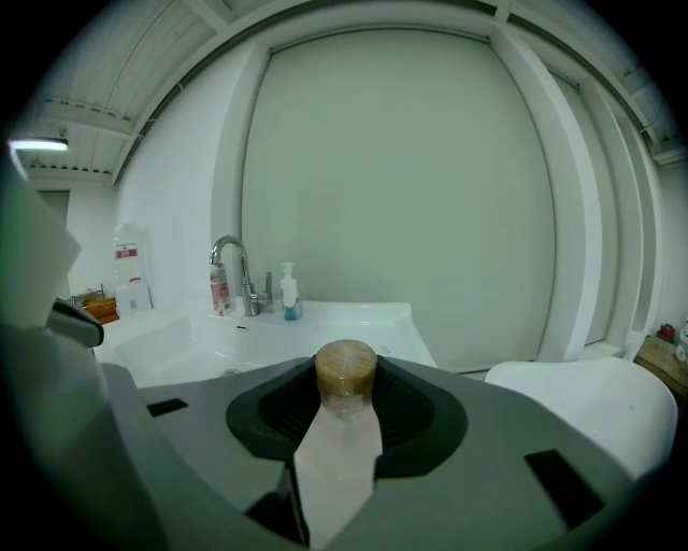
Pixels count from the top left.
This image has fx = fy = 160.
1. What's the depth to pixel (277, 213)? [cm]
67.4 centimeters
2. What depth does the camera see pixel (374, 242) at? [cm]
61.6 centimeters
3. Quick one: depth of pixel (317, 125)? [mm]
583 millimeters
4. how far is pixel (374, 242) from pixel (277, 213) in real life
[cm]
44.7 centimeters
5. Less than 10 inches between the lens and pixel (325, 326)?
no
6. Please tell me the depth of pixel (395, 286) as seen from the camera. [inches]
24.5 inches
